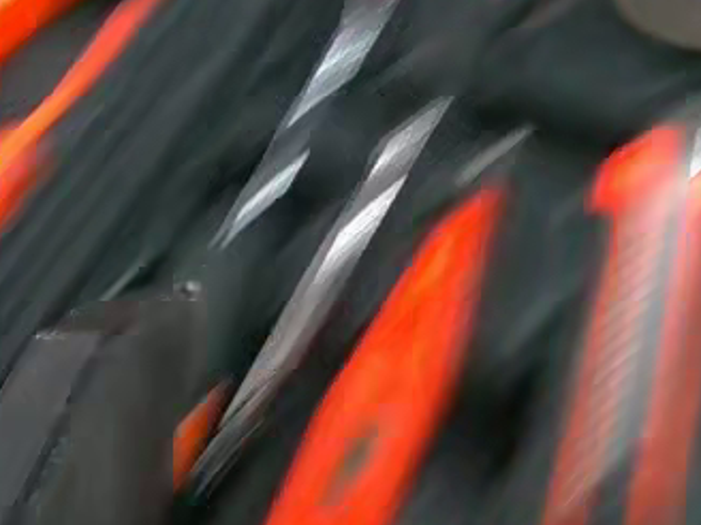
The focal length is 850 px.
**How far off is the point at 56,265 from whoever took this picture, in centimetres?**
The point at 56,265 sits about 16.3 centimetres away.

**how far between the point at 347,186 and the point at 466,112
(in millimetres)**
My estimate is 37 millimetres.

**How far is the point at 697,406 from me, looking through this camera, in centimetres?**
Roughly 14.9 centimetres.

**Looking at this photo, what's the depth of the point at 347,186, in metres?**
About 0.182 metres.

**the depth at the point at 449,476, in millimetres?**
About 149 millimetres.

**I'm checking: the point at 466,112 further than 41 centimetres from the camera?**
no

